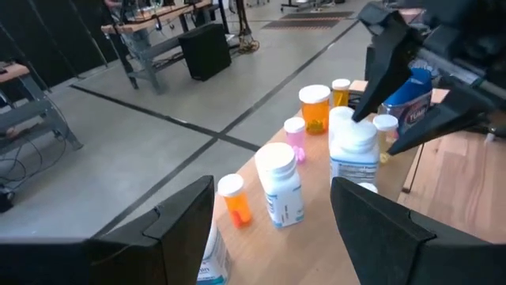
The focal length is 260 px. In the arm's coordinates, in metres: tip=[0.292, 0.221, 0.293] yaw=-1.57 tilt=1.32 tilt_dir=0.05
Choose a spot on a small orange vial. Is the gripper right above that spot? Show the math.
Small orange vial: at (234, 197)
Going straight down, the gripper lands: below the picture
Error right in the picture ≈ -0.052 m
Error up in the picture ≈ 0.104 m
Picture right, in the arm's axes = (cos(yaw), sin(yaw)) = (cos(-1.57), sin(-1.57)) = (0.001, -1.000)
Picture up, in the arm's axes = (-sin(yaw), cos(yaw)) = (1.000, 0.001)
Move = error right · picture right + error up · picture up = -0.052 · (0.001, -1.000) + 0.104 · (1.000, 0.001) = (0.104, 0.052) m
Goal = tip + move = (0.292, 0.221) + (0.104, 0.052) = (0.396, 0.273) m
Length of the move = √(0.104² + 0.052²) = 0.116 m
Lined up (within 0.02 m)? 0.116 ≥ 0.02, so no
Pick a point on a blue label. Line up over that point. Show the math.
Blue label: at (281, 186)
Going straight down, the gripper lands: below the picture
Error right in the picture ≈ -0.002 m
Error up in the picture ≈ 0.099 m
Picture right, in the arm's axes = (cos(yaw), sin(yaw)) = (cos(-1.57), sin(-1.57)) = (0.001, -1.000)
Picture up, in the arm's axes = (-sin(yaw), cos(yaw)) = (1.000, 0.001)
Move = error right · picture right + error up · picture up = -0.002 · (0.001, -1.000) + 0.099 · (1.000, 0.001) = (0.099, 0.002) m
Goal = tip + move = (0.292, 0.221) + (0.099, 0.002) = (0.391, 0.223) m
Length of the move = √(0.099² + 0.002²) = 0.099 m
Lined up already (within 0.02 m)? 0.099 ≥ 0.02, so no
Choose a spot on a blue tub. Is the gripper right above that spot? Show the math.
Blue tub: at (411, 100)
Going straight down, the gripper lands: below the picture
Error right in the picture ≈ 0.168 m
Error up in the picture ≈ 0.208 m
Picture right, in the arm's axes = (cos(yaw), sin(yaw)) = (cos(-1.57), sin(-1.57)) = (0.001, -1.000)
Picture up, in the arm's axes = (-sin(yaw), cos(yaw)) = (1.000, 0.001)
Move = error right · picture right + error up · picture up = 0.168 · (0.001, -1.000) + 0.208 · (1.000, 0.001) = (0.208, -0.168) m
Goal = tip + move = (0.292, 0.221) + (0.208, -0.168) = (0.500, 0.053) m
Length of the move = √(0.208² + (-0.168)²) = 0.267 m
Lined up (within 0.02 m)? 0.267 ≥ 0.02, so no
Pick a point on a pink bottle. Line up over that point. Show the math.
Pink bottle: at (295, 138)
Going straight down, the gripper lands: below the picture
Error right in the picture ≈ 0.022 m
Error up in the picture ≈ 0.200 m
Picture right, in the arm's axes = (cos(yaw), sin(yaw)) = (cos(-1.57), sin(-1.57)) = (0.001, -1.000)
Picture up, in the arm's axes = (-sin(yaw), cos(yaw)) = (1.000, 0.001)
Move = error right · picture right + error up · picture up = 0.022 · (0.001, -1.000) + 0.200 · (1.000, 0.001) = (0.200, -0.022) m
Goal = tip + move = (0.292, 0.221) + (0.200, -0.022) = (0.492, 0.199) m
Length of the move = √(0.200² + (-0.022)²) = 0.201 m
Lined up already (within 0.02 m)? 0.201 ≥ 0.02, so no
